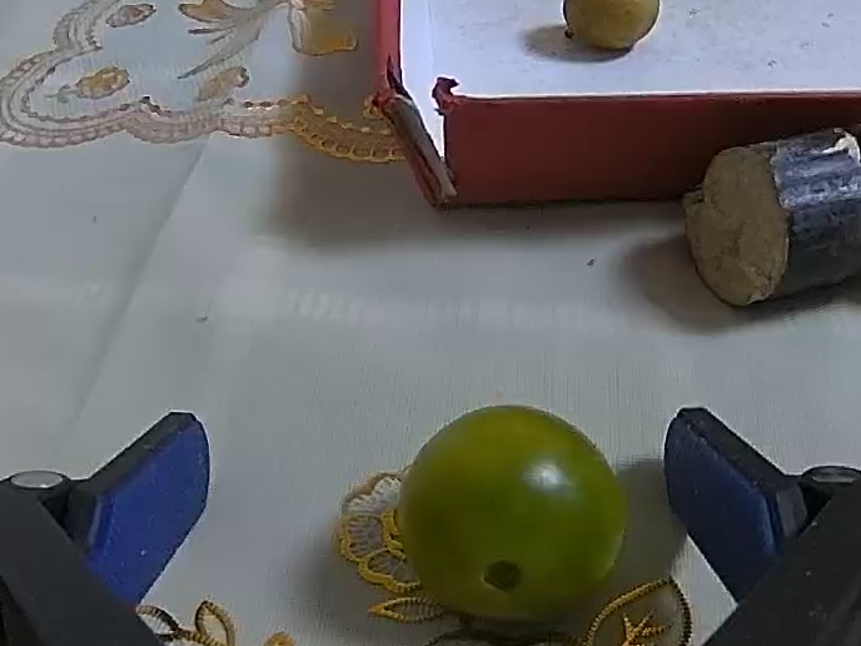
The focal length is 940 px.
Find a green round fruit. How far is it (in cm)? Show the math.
Pixel: (512, 510)
Opposite edges: (401, 498), (624, 529)
Size in the image = √((624 - 401)² + (529 - 498)²) = 225 px
Real size ≈ 3.4 cm
Depth = focal length · real size / size in the image = 940 · 3.4 / 225 = 14.2 cm
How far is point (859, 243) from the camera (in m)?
0.187
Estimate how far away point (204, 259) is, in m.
0.212
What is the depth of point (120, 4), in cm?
33.9
